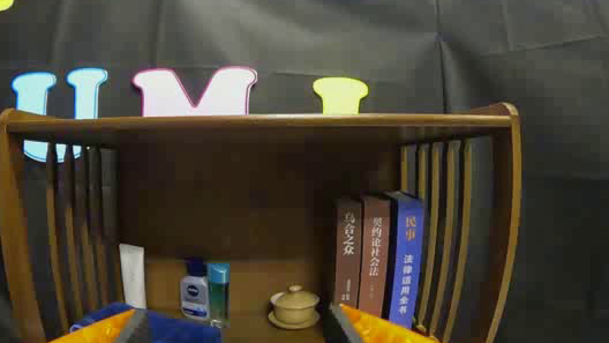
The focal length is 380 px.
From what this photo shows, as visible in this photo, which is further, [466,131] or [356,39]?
[356,39]

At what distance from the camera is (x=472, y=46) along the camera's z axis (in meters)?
1.120

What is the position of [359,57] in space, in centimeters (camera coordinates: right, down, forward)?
(18.4, -41.1, 114.5)

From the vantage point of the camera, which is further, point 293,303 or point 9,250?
point 293,303

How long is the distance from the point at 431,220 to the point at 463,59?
861 millimetres

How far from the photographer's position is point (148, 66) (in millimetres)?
1007

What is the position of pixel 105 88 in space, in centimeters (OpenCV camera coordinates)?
(-57.5, -28.1, 96.9)

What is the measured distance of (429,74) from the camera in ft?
3.888

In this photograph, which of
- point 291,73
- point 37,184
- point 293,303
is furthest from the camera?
point 291,73

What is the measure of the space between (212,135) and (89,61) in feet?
2.716

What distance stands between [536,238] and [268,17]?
3.567ft

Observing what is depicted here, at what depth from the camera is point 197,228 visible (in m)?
0.672

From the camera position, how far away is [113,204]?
2.019ft

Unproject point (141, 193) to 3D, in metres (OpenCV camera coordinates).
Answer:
(-0.304, 0.049, 0.661)

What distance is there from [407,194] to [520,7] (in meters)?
0.889

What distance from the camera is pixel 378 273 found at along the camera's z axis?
0.539 metres

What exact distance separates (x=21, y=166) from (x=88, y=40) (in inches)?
33.60

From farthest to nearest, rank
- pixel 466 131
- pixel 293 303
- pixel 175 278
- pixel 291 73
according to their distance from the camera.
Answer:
pixel 291 73 > pixel 175 278 > pixel 293 303 > pixel 466 131

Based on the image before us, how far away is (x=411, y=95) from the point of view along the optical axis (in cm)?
116.7

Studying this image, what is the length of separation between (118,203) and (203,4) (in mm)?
796

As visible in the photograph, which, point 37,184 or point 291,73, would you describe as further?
point 291,73

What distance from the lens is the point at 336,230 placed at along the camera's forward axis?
1.777ft

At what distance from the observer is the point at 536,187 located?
0.890 m
